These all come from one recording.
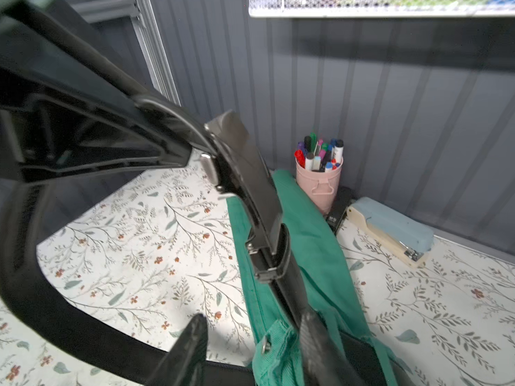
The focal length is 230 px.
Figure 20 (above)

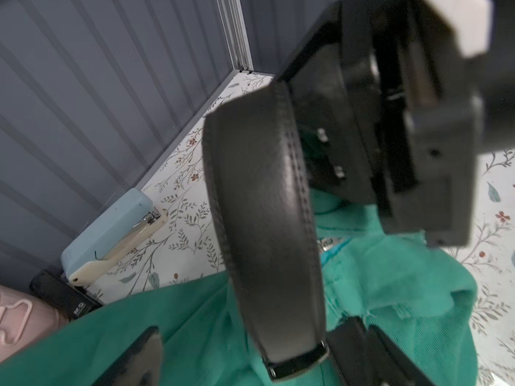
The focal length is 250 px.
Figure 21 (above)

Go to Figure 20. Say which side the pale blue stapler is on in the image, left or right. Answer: right
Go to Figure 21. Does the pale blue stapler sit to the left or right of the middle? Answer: left
